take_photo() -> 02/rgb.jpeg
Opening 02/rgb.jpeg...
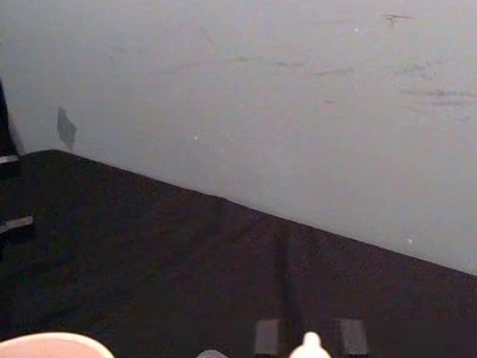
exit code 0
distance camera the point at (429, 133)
Maybe 38.5 cm.
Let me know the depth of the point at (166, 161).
That's 67.2 cm.
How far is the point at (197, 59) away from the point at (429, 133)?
approx 27.8 cm
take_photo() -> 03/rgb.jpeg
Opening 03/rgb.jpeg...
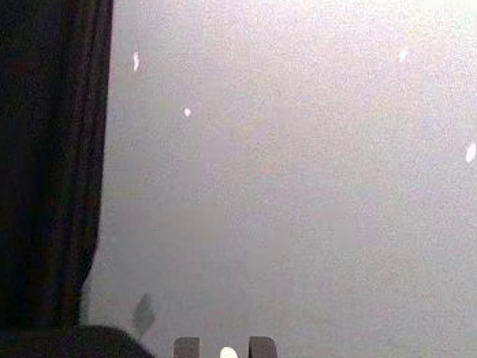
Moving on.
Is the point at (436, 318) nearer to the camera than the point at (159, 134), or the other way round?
It's the point at (436, 318).
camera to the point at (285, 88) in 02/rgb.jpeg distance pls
It's 47.4 cm away.
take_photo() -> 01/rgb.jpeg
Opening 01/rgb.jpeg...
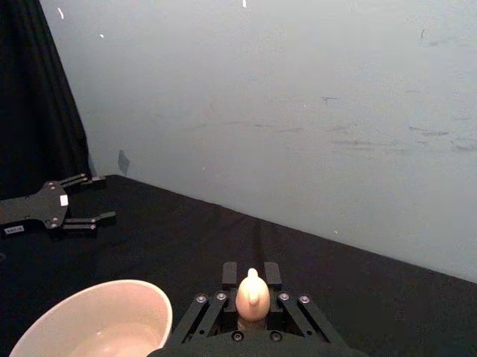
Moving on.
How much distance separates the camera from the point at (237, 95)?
It's roughly 49.6 cm from the lens.
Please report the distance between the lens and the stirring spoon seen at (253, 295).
12.7 cm or so.
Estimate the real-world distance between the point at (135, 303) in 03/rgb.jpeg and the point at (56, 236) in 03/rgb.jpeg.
About 20.2 cm apart.
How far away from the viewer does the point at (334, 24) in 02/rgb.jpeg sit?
The camera is 40.7 cm from the point at (334, 24) in 02/rgb.jpeg.
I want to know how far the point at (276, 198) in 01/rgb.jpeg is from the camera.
Estimated at 51.9 cm.
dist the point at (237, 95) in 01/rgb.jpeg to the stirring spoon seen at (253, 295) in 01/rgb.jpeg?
roughly 41.6 cm
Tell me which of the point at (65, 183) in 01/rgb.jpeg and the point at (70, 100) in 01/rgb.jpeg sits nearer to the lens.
The point at (65, 183) in 01/rgb.jpeg sits closer.
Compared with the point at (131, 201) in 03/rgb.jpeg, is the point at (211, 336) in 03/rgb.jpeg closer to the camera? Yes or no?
yes
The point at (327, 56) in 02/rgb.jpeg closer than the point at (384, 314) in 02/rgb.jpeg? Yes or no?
no
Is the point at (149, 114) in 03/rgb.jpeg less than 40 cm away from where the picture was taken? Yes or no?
no
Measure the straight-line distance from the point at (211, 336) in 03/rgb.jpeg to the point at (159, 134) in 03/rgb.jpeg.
That's roughly 32.0 cm.
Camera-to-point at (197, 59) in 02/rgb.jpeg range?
Maybe 54.5 cm.
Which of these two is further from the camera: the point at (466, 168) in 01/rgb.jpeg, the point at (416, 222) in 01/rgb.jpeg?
The point at (416, 222) in 01/rgb.jpeg lies farther out.
